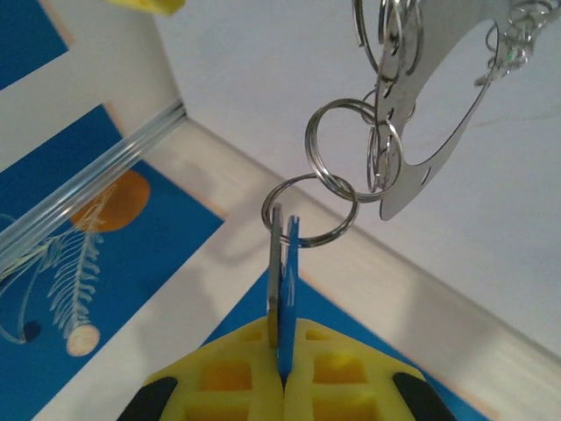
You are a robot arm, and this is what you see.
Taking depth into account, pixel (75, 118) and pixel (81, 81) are 0.071 m apart.
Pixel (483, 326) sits 0.556 m from the camera.
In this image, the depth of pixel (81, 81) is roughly 0.588 m.
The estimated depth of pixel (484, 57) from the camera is 0.278 m.
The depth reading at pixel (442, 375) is 0.526 m.
